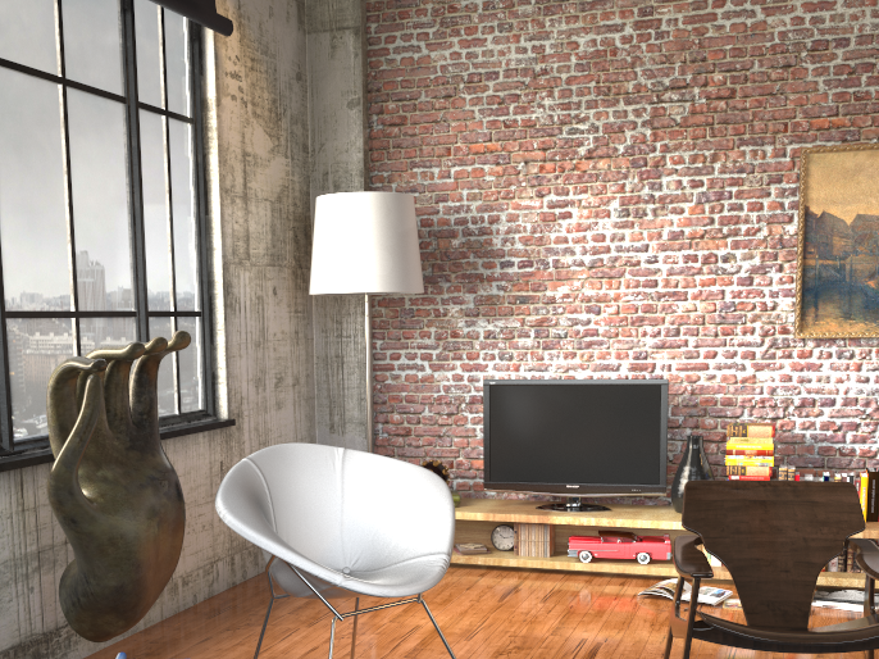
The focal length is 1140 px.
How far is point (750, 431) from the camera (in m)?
6.530
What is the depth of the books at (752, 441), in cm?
656.3
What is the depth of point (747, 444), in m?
6.543
